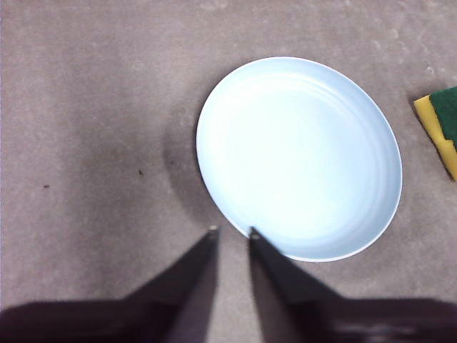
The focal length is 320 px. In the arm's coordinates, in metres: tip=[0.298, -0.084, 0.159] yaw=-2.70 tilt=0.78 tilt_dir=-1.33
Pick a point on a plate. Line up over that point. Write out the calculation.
Plate: pixel (298, 153)
Where the gripper would land: (198, 275)
Error right in the picture: about 0.095 m
Error up in the picture: about 0.118 m
Picture right, in the arm's axes = (cos(yaw), sin(yaw)) = (cos(-2.70), sin(-2.70)) = (-0.904, -0.427)
Picture up, in the arm's axes = (-sin(yaw), cos(yaw)) = (0.427, -0.904)
Move = error right * picture right + error up * picture up = 0.095 * (-0.904, -0.427) + 0.118 * (0.427, -0.904) = (-0.035, -0.147) m
Target = tip + move = (0.298, -0.084) + (-0.035, -0.147) = (0.263, -0.231) m
Distance to move = sqrt((-0.035)^2 + (-0.147)^2) = 0.151 m
Already lined up (within 0.02 m)? 0.151 >= 0.02, so no
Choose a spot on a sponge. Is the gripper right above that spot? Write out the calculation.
Sponge: pixel (437, 108)
Where the gripper would land: (198, 275)
Error right in the picture: about 0.254 m
Error up in the picture: about 0.177 m
Picture right, in the arm's axes = (cos(yaw), sin(yaw)) = (cos(-2.70), sin(-2.70)) = (-0.904, -0.427)
Picture up, in the arm's axes = (-sin(yaw), cos(yaw)) = (0.427, -0.904)
Move = error right * picture right + error up * picture up = 0.254 * (-0.904, -0.427) + 0.177 * (0.427, -0.904) = (-0.154, -0.268) m
Target = tip + move = (0.298, -0.084) + (-0.154, -0.268) = (0.144, -0.352) m
Distance to move = sqrt((-0.154)^2 + (-0.268)^2) = 0.309 m
Lined up (within 0.02 m)? 0.309 >= 0.02, so no
